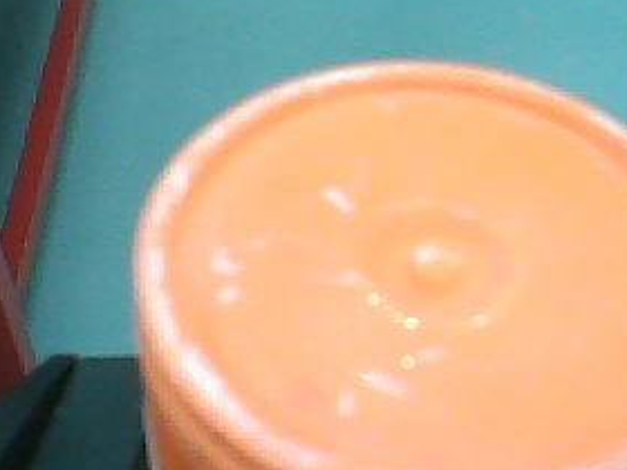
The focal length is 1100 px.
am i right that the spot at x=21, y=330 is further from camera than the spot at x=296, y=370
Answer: yep
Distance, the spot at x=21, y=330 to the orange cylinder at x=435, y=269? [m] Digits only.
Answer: 1.073
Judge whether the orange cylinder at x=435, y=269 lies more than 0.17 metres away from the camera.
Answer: nope
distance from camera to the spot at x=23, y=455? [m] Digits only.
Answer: 0.103
